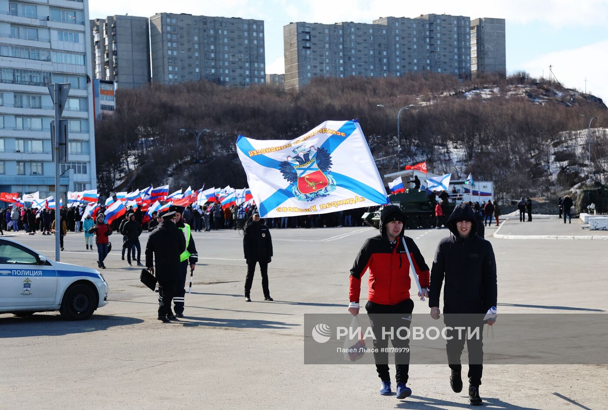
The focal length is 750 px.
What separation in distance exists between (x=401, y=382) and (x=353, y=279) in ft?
3.08

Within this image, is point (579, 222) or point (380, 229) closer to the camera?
point (380, 229)

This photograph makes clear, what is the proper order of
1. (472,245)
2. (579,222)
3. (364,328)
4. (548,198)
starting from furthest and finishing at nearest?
(548,198)
(579,222)
(364,328)
(472,245)

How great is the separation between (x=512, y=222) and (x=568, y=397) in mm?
41678

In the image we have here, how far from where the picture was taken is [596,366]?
7195 mm

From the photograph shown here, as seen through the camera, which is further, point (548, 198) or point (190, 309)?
point (548, 198)

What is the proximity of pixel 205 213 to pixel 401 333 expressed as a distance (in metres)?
39.1

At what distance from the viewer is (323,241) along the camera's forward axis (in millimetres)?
31406

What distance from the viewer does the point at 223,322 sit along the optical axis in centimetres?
1123

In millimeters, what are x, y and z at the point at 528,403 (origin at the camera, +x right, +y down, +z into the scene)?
(1779, 1573, 5898)

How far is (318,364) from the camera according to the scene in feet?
25.1

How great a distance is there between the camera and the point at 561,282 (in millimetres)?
14961

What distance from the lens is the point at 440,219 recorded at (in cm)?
4216

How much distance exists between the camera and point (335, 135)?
35.1 feet

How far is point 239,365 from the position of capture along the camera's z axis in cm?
773

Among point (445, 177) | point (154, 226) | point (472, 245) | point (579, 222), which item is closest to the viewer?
point (472, 245)

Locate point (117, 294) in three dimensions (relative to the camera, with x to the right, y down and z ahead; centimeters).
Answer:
(-385, 185, 1537)

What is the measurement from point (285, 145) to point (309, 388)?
5.23 meters

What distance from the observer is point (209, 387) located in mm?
6707

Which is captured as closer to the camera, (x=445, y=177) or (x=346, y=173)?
(x=346, y=173)

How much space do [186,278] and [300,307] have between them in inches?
251

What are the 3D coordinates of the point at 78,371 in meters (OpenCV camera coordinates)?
(-2.29, 1.69, 7.56)

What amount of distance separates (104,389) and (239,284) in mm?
10288
